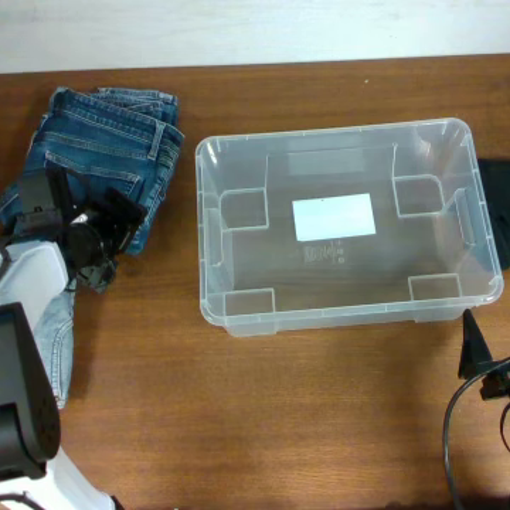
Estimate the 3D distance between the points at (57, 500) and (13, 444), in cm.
11.4
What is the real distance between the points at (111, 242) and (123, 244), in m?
0.019
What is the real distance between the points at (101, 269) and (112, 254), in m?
0.028
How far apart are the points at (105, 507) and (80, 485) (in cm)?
6.3
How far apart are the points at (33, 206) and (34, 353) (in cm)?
28.4
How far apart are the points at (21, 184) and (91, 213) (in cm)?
13.2
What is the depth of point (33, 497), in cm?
54.5
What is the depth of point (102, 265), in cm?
86.8
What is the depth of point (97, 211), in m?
0.860
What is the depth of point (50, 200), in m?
0.742
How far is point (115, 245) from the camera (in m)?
0.860
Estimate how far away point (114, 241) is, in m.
0.860
